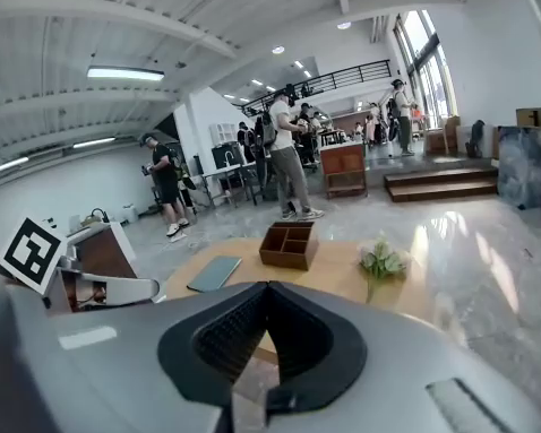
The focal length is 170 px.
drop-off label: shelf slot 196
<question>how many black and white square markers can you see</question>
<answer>One</answer>
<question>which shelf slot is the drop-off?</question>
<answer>Slot 196</answer>
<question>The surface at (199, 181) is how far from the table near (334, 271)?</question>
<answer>3.6 metres.</answer>
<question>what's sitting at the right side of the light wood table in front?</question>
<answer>White flowers with green leaves</answer>
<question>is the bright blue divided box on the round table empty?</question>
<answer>The divided box on the table is dark brown, not bright blue.</answer>
